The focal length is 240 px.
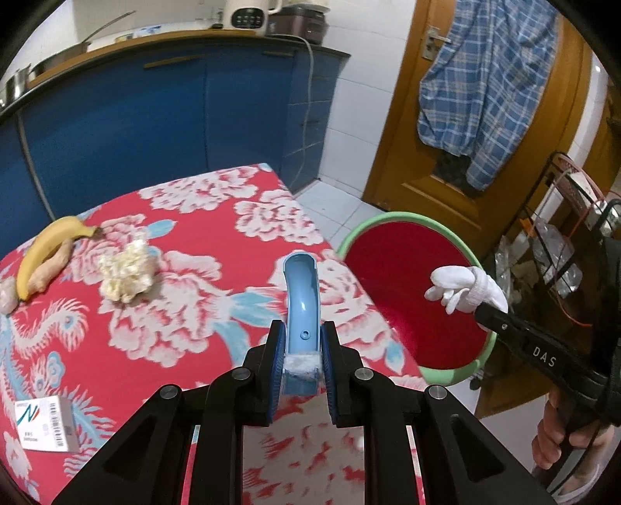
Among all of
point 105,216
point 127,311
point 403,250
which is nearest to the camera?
point 127,311

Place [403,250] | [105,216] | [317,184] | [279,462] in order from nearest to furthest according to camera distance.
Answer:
[279,462] < [105,216] < [403,250] < [317,184]

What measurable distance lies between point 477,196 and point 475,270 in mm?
1063

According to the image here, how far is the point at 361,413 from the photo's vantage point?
6.4 centimetres

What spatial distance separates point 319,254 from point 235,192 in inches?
5.89

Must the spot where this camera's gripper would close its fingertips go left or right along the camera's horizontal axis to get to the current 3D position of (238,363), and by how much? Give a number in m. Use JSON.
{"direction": "left", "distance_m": 0.050}

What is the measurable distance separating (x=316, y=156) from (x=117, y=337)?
50.13 inches

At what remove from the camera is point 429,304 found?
409mm

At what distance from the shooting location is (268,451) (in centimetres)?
12.6

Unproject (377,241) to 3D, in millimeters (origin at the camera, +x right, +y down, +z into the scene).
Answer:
(109, -36, 353)

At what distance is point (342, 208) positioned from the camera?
4.115 feet

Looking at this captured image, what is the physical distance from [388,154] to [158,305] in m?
1.18

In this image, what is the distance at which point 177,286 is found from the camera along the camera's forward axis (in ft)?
0.66

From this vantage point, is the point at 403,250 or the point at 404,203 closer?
the point at 403,250

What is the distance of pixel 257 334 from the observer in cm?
18.3

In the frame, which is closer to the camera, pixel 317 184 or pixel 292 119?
pixel 292 119

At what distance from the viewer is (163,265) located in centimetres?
21.2

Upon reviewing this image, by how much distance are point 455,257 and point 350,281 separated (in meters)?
0.22

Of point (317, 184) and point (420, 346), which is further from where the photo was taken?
point (317, 184)

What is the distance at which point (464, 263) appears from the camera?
32.0cm

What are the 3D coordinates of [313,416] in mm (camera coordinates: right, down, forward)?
(6, 108, 147)

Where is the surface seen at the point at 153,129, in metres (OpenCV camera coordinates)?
(-0.359, -0.323, 0.415)

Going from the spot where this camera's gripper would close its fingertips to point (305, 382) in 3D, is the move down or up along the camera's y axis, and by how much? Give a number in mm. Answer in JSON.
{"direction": "down", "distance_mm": 20}

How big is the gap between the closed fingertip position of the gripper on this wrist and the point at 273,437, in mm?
86

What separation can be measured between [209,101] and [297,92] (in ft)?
1.39

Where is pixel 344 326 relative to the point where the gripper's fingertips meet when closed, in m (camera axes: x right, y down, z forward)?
(0.034, 0.017, 0.068)

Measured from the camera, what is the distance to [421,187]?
1061 mm
